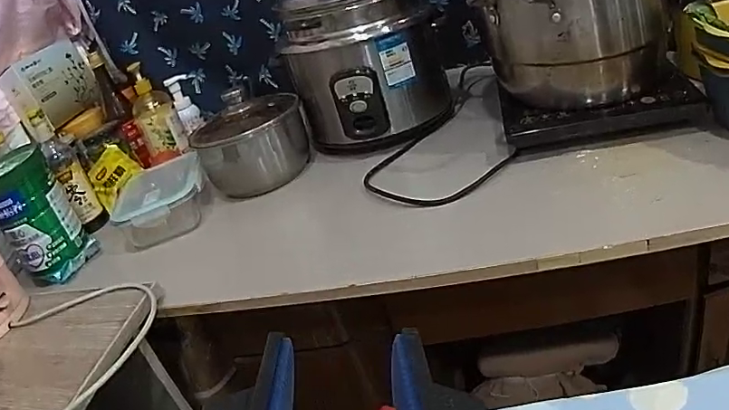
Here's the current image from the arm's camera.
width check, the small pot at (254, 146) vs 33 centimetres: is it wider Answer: no
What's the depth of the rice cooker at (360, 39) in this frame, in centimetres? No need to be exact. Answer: 78 centimetres
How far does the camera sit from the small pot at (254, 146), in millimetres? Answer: 832 millimetres
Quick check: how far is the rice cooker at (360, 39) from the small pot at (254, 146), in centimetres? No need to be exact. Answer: 22 centimetres
